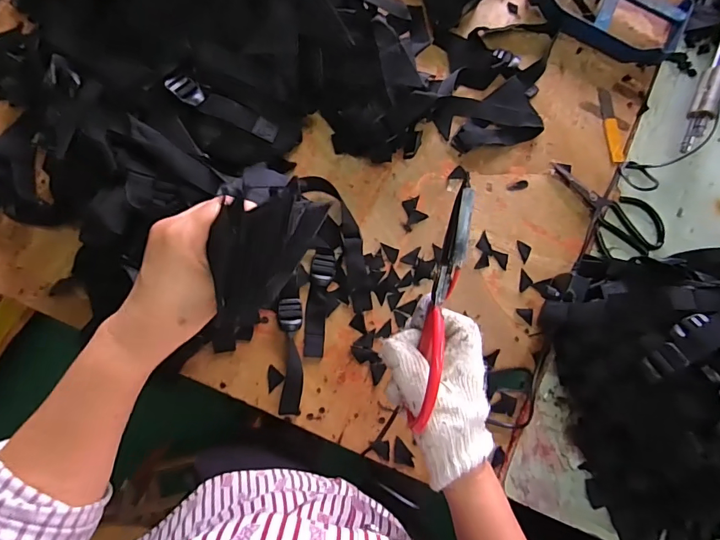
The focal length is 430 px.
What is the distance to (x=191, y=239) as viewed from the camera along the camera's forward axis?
0.968ft

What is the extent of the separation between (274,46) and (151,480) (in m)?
1.066

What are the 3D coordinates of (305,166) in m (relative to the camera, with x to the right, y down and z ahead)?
(-0.071, -0.138, 0.577)

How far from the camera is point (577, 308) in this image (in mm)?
509

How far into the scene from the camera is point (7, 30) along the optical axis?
58.0 centimetres

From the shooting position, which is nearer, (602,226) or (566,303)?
(566,303)

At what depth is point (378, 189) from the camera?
1.905ft

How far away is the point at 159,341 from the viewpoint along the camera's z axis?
0.297 metres

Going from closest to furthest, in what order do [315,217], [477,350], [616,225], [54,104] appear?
1. [315,217]
2. [477,350]
3. [54,104]
4. [616,225]

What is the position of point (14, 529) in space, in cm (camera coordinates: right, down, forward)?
(-21.5, 16.2, 28.1)

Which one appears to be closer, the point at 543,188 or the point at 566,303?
the point at 566,303

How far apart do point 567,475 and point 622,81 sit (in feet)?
1.791

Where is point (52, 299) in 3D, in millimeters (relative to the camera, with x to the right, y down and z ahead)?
(-373, 36, 544)

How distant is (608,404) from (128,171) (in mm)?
593

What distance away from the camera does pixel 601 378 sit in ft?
1.577

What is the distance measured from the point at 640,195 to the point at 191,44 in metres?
0.606

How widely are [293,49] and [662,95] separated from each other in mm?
514

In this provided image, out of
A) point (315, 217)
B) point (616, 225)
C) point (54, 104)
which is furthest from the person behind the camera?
point (616, 225)

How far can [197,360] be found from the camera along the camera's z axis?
0.541 metres

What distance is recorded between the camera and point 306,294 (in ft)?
1.837

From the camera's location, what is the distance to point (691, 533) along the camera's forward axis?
51.8 centimetres

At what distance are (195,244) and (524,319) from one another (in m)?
0.442
